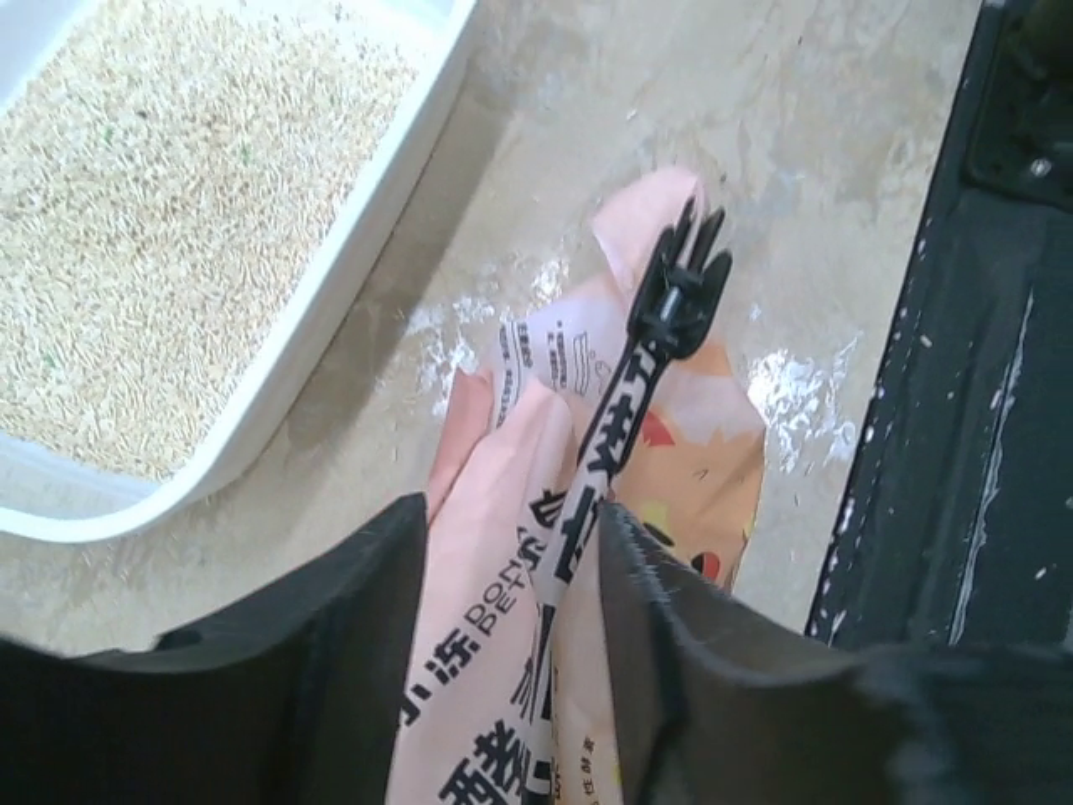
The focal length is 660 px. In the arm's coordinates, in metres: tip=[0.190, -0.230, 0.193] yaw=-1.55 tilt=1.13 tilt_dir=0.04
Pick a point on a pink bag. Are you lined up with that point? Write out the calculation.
Pink bag: at (520, 415)
Spot straight below the gripper: (543, 559)
Error right in the picture: about -0.005 m
Error up in the picture: about 0.046 m
Picture right, in the arm's axes = (cos(yaw), sin(yaw)) = (cos(-1.55), sin(-1.55)) = (0.021, -1.000)
Picture up, in the arm's axes = (-sin(yaw), cos(yaw)) = (1.000, 0.021)
Move = error right * picture right + error up * picture up = -0.005 * (0.021, -1.000) + 0.046 * (1.000, 0.021) = (0.046, 0.006) m
Target = tip + move = (0.190, -0.230) + (0.046, 0.006) = (0.236, -0.224) m
Distance to move = sqrt(0.046^2 + 0.006^2) = 0.046 m
Lined up (within 0.02 m)? 0.046 >= 0.02, so no
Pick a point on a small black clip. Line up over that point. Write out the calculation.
Small black clip: at (673, 314)
Spot straight below the gripper: (543, 559)
Error right in the picture: about 0.043 m
Error up in the picture: about 0.061 m
Picture right, in the arm's axes = (cos(yaw), sin(yaw)) = (cos(-1.55), sin(-1.55)) = (0.021, -1.000)
Picture up, in the arm's axes = (-sin(yaw), cos(yaw)) = (1.000, 0.021)
Move = error right * picture right + error up * picture up = 0.043 * (0.021, -1.000) + 0.061 * (1.000, 0.021) = (0.062, -0.042) m
Target = tip + move = (0.190, -0.230) + (0.062, -0.042) = (0.252, -0.272) m
Distance to move = sqrt(0.062^2 + (-0.042)^2) = 0.075 m
Lined up before the move (within 0.02 m)? 0.075 >= 0.02, so no
